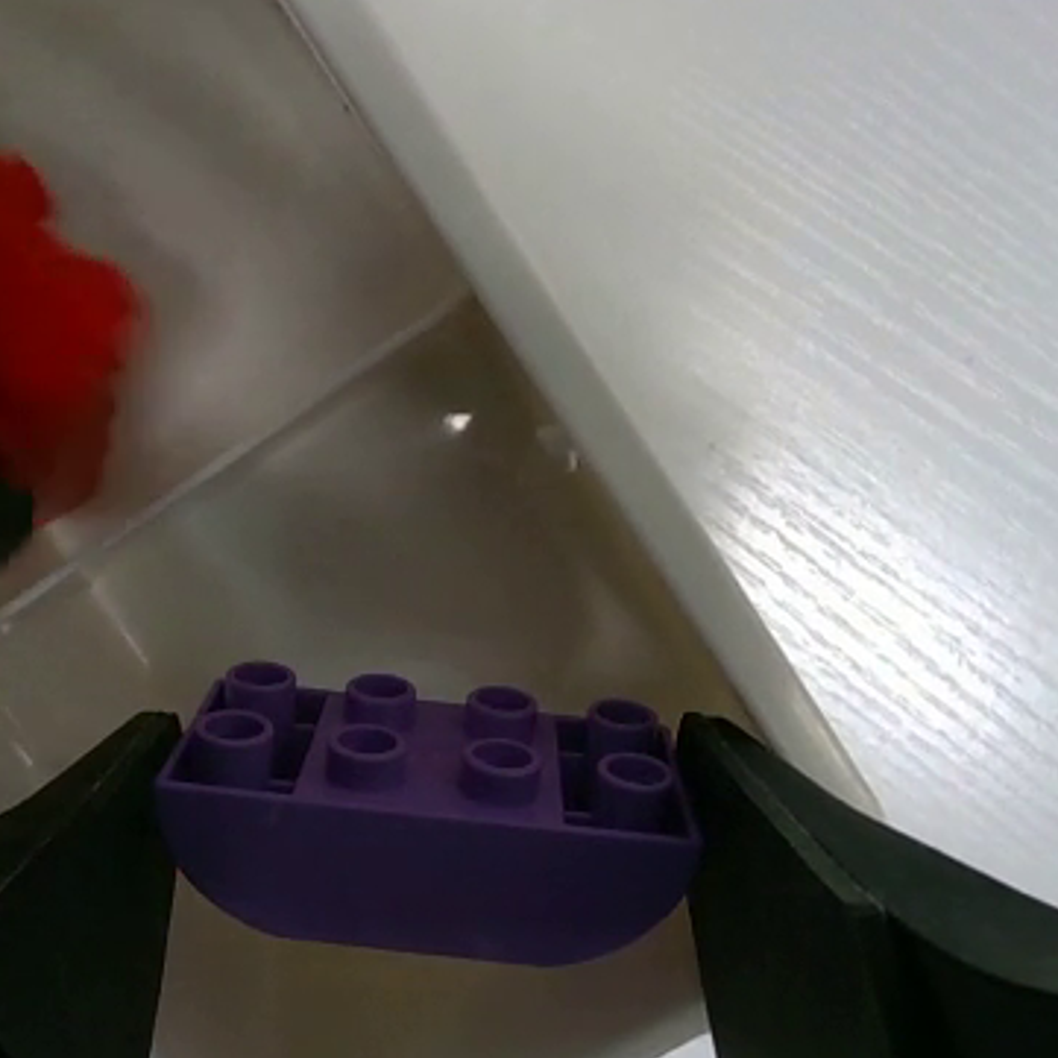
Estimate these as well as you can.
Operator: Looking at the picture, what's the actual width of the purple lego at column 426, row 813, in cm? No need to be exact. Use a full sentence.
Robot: The real width of the purple lego at column 426, row 813 is roughly 3 cm.
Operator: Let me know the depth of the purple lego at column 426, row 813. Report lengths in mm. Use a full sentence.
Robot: The z-distance from the camera to the purple lego at column 426, row 813 is 119 mm.
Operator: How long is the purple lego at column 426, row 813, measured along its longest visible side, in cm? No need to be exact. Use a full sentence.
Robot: A ruler laid along the purple lego at column 426, row 813 would read about 6 cm.
